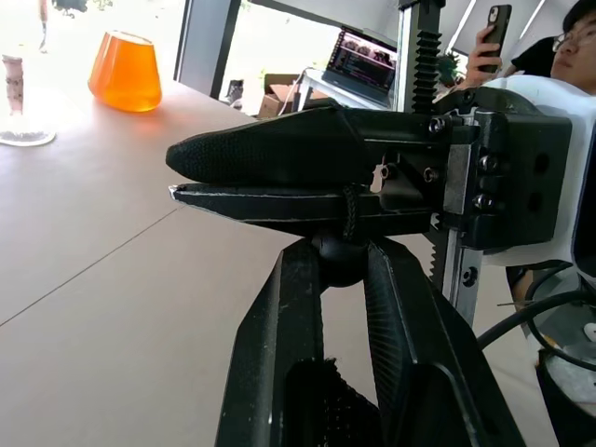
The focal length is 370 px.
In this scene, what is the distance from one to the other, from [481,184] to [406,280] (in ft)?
0.157

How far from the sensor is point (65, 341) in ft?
0.779

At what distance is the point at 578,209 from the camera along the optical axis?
0.107 m

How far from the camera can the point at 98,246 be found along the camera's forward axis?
0.312 metres

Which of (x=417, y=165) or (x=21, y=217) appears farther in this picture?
(x=21, y=217)

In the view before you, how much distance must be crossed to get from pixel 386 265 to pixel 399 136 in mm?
44

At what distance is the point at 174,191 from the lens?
0.293 ft

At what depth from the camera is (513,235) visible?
10.9 centimetres

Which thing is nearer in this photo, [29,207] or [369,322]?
[369,322]

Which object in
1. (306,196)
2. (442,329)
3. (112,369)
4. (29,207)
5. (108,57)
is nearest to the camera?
(442,329)

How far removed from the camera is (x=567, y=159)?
0.355 ft

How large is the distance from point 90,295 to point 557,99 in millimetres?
298

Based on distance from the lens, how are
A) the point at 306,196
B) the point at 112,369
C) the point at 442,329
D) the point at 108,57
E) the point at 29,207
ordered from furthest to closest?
the point at 108,57 > the point at 29,207 > the point at 112,369 > the point at 306,196 > the point at 442,329

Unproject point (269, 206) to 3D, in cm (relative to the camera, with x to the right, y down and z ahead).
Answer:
(-0.7, -0.5, 8.9)

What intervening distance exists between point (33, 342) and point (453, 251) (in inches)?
10.05

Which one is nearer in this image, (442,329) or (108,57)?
(442,329)

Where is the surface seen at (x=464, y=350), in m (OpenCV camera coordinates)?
(0.028, 0.021, 0.062)

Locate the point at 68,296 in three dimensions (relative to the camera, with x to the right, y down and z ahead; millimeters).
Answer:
(-167, 52, 265)

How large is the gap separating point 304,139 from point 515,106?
2.86 inches

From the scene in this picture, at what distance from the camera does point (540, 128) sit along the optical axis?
0.103 m

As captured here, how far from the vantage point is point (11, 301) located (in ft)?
0.813

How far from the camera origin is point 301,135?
3.47 inches

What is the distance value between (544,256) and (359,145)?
0.074m
